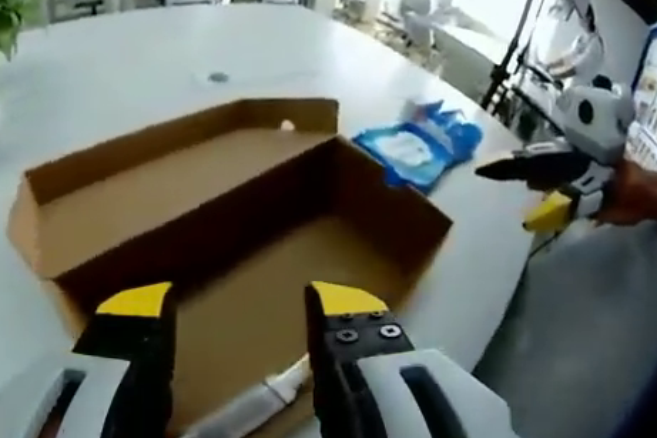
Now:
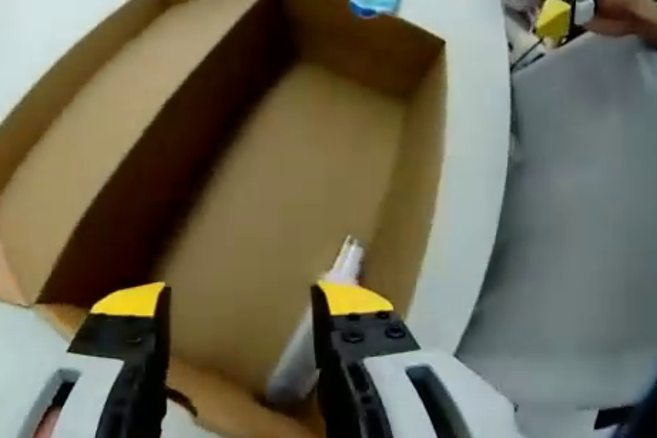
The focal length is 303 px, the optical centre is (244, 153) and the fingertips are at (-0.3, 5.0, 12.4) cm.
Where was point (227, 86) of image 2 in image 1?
[260, 209]
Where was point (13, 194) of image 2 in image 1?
[65, 207]
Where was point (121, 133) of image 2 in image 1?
[157, 212]
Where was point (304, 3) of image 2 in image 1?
[348, 162]
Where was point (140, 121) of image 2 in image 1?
[176, 210]
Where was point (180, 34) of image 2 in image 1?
[240, 154]
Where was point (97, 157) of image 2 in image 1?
[133, 218]
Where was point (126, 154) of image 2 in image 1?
[151, 229]
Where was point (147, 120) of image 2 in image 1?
[181, 211]
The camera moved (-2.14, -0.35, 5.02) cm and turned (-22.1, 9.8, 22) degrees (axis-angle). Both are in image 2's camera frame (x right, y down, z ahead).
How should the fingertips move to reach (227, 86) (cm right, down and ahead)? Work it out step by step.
In image 1: (260, 209)
Lens distortion: small
Corrected for the turn = (260, 209) rotated by (22.1, -9.8, -22) degrees = (206, 93)
Parallax in x = 206 - 227 = -21 px
Pixels from centre = 206 - 244 = -38 px
Depth = (focal length · move right - pixels from centre · move ahead) / parallax = (303 · (-2.14) - (-38) · 5.02) / (-21) = (-648.42 - (-190.76)) / (-21) = -457.66 / (-21) = 21.8 cm
Right of the camera = (x - centre x) · depth / focal length = (227 - 244) · 21.8 / 303 = -1.2 cm
Down from the camera = (y - centre y) · depth / focal length = (86 - 153) · 21.8 / 303 = -4.8 cm
From the fingertips = (right, down, depth) - fingertips = (-1.2, -4.8, 21.8) - (-0.3, 5.0, 12.4) = (-0.9, -9.8, 9.4) cm
Would the fingertips close on that exact spot? no
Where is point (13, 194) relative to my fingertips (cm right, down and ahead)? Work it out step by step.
In image 1: (65, 207)
Lens distortion: too large to triangulate
Depth ≈ 18.2 cm
Right of the camera ≈ -17.8 cm
Down from the camera ≈ 3.2 cm
From the fingertips = (right, down, depth) - fingertips = (-17.8, 3.2, 18.2) - (-0.3, 5.0, 12.4) = (-17.5, -1.8, 5.8) cm
Would the fingertips close on that exact spot? no
